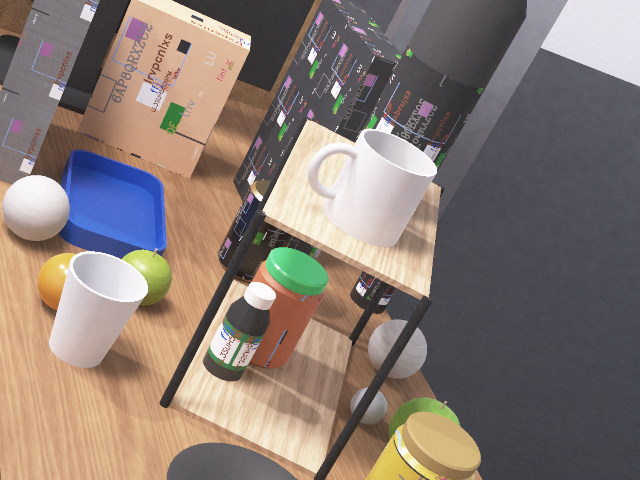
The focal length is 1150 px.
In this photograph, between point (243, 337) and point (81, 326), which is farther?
point (243, 337)

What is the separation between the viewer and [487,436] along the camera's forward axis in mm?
2651

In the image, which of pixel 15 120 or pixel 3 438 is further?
pixel 15 120

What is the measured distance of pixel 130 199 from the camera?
1.445 meters

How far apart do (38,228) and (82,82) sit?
45.3cm

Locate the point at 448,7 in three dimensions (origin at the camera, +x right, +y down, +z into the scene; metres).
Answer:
(0.121, -0.218, 1.079)

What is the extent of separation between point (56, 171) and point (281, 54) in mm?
419

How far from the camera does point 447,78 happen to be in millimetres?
1095

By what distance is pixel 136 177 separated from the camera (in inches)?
58.21

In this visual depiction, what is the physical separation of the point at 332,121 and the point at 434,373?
4.827ft

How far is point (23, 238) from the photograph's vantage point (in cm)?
125.2

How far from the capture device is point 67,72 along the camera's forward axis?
1288 millimetres

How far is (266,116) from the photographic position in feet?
5.204

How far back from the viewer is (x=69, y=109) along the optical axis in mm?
1590

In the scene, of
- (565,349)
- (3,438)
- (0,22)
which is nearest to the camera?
(3,438)

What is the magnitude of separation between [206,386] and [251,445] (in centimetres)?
8.3

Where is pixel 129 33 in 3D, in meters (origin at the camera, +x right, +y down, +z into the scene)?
(-0.245, -0.266, 1.481)

